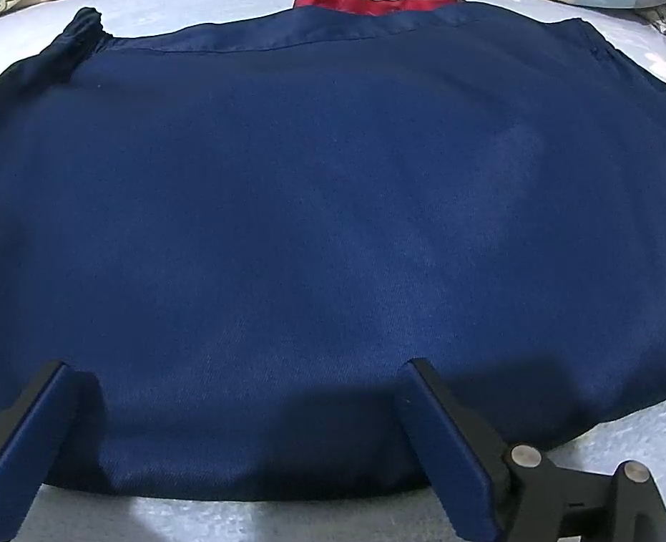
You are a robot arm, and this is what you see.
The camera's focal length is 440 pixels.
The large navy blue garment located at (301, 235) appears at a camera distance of 0.143 m.
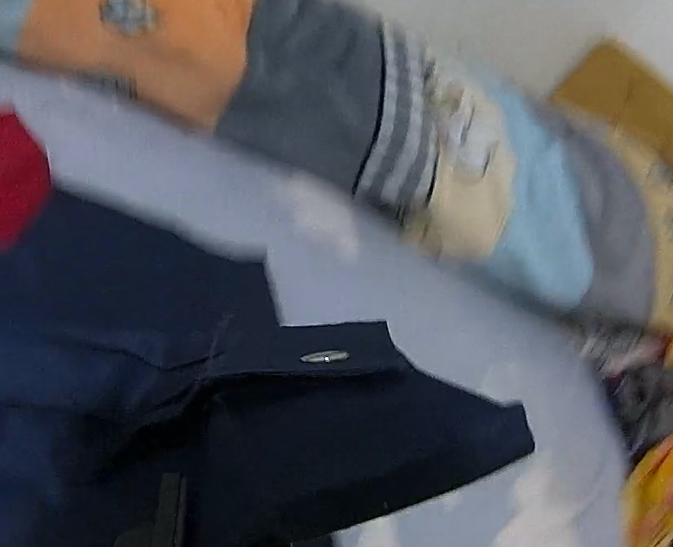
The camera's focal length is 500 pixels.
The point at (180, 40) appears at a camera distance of 0.335 m.
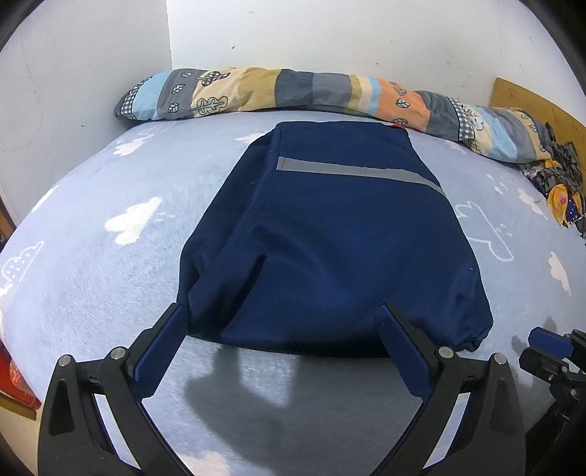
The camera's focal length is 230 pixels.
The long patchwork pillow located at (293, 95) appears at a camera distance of 0.565 m.
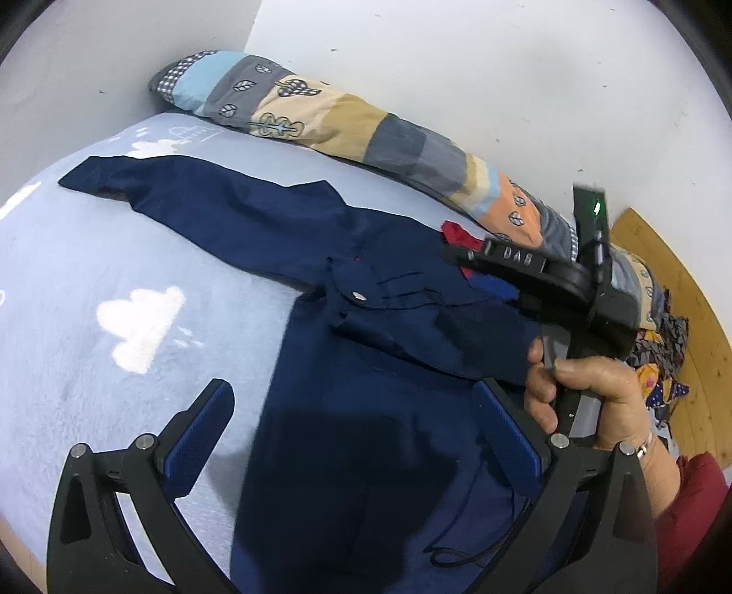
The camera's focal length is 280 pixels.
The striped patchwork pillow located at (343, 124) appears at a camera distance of 0.531 m.
